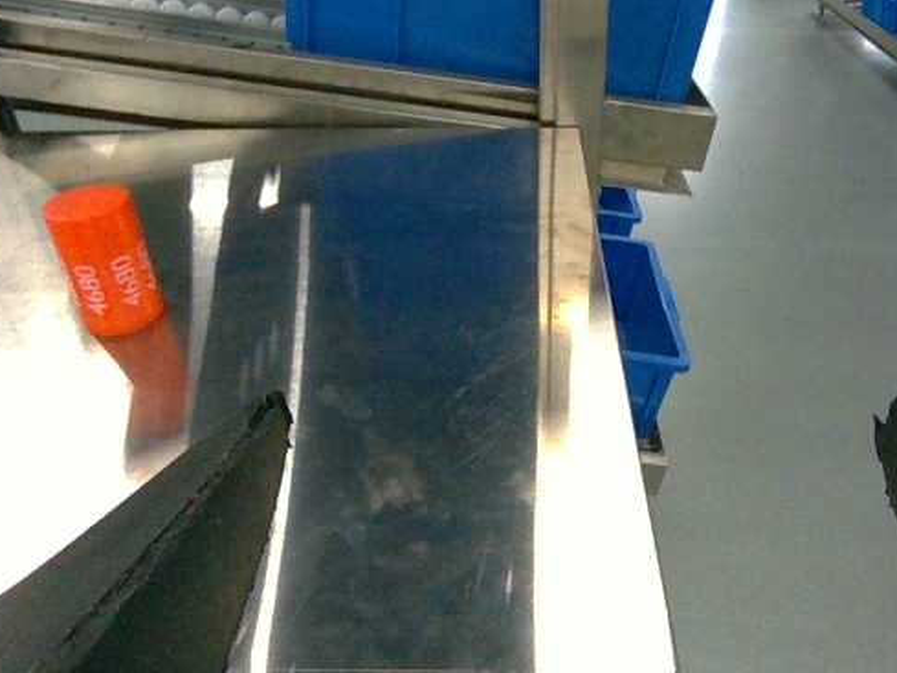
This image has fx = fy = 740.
<question>How far are the pincers' tips from the orange capacitor in inches?</question>
<answer>15.7</answer>
